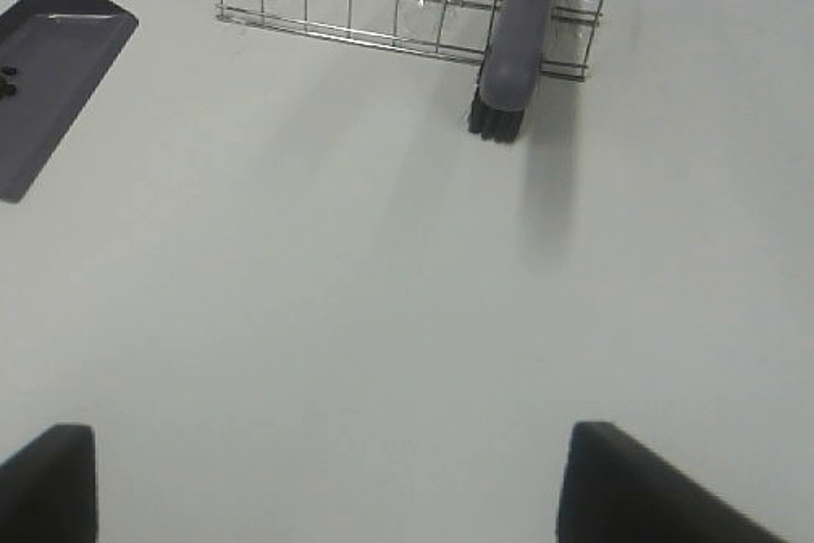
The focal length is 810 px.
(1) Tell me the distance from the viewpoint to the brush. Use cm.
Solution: 47.0 cm.
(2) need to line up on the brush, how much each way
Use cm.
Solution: Right: 12.0 cm / up: 4.2 cm.
